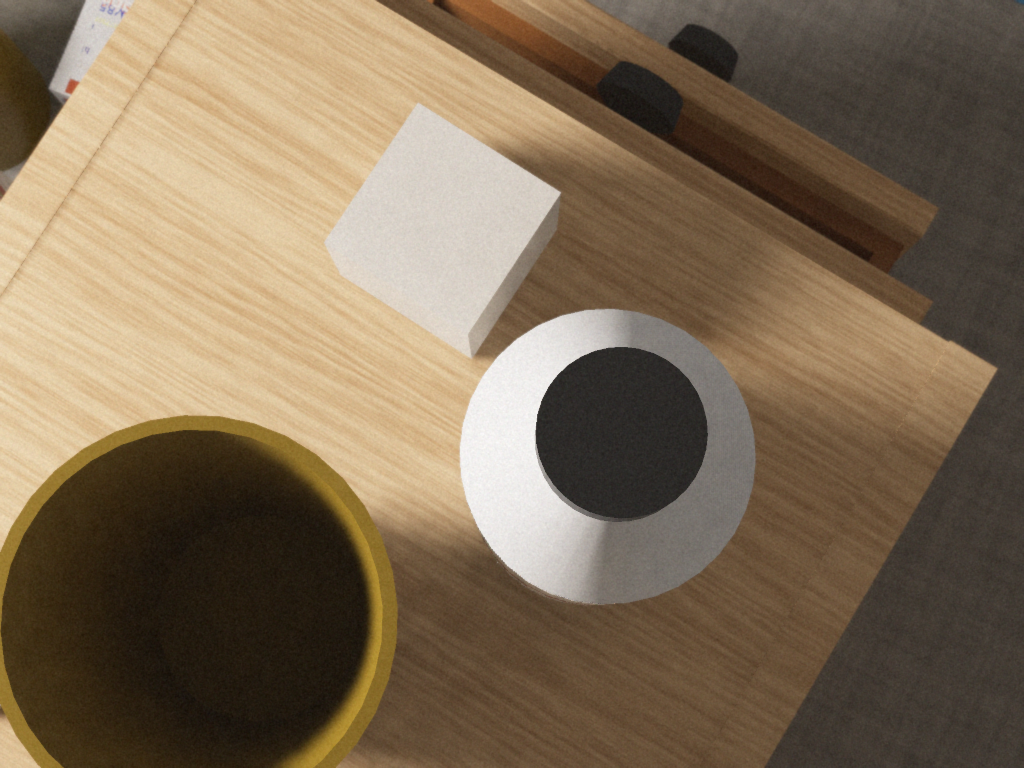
[INFO] the block at pixel [444, 230] rearward offset from the bottle at pixel [606, 457]: 11.4 centimetres
[INFO] the cup at pixel [194, 604] depth estimate: 44.3 centimetres
[INFO] depth of the spot at [93, 57]: 80.3 centimetres
